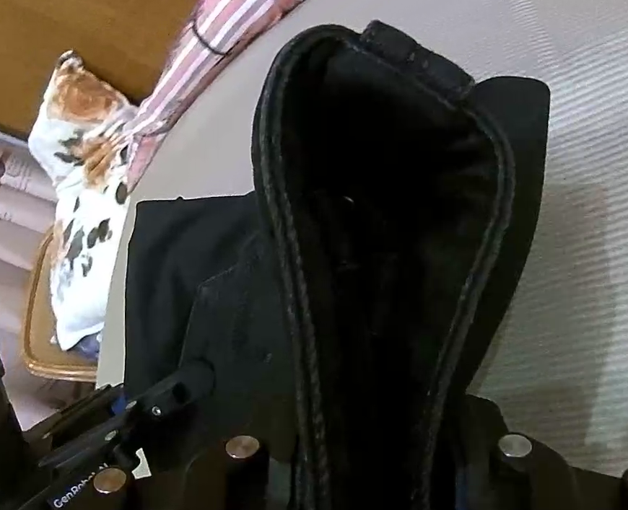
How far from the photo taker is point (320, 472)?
75 mm

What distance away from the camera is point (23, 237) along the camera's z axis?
3.484ft

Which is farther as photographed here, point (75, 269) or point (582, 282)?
point (75, 269)

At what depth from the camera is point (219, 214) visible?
0.231m

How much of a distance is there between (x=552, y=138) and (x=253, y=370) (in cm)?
17.0

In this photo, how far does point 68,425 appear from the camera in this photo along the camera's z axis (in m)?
0.224

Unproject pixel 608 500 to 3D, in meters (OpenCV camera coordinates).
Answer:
(0.053, 0.047, 0.060)

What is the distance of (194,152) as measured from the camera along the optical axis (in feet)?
1.748

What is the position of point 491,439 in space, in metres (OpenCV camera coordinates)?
(0.035, 0.038, 0.079)

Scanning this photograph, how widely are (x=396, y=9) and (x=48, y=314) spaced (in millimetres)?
1086

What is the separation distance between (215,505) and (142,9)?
2.604 feet

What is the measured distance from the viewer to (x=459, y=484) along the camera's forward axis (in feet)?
0.231

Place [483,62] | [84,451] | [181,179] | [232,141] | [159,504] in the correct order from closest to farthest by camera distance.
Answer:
[159,504] < [84,451] < [483,62] < [232,141] < [181,179]

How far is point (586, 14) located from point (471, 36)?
71mm

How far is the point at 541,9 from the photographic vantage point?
18.2 cm

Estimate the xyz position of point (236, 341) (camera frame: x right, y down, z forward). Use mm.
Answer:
(-38, 42, 211)

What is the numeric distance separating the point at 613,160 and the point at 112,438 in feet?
0.791

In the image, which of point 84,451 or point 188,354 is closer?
point 84,451

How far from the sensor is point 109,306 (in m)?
0.713

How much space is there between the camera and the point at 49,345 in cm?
97.5

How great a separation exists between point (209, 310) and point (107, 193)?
75.3 cm

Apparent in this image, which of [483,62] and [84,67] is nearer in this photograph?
[483,62]

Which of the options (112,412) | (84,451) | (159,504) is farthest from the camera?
(112,412)
